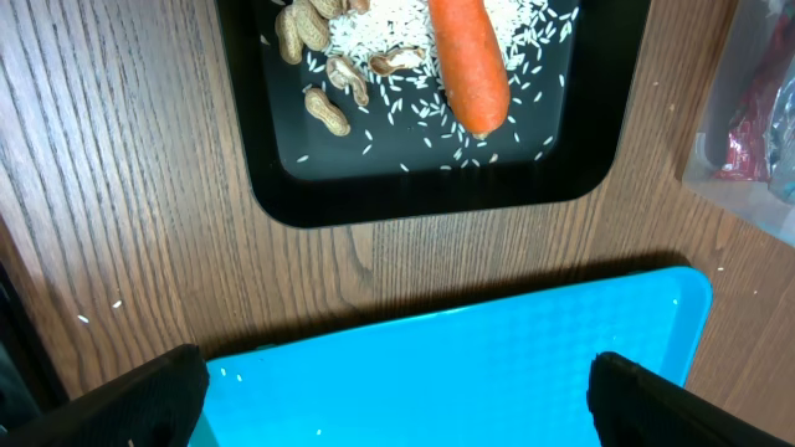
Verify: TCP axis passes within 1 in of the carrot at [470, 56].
no

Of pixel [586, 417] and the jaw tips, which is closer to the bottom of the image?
Pixel [586, 417] is nearer the bottom of the image than the jaw tips.

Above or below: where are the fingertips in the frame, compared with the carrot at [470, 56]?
In the frame, the fingertips are below the carrot at [470, 56].

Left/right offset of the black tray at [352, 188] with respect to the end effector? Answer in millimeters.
Something like 26 mm left.

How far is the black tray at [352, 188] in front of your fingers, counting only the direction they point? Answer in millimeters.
144 mm or so.

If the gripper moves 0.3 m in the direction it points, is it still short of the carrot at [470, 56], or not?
no

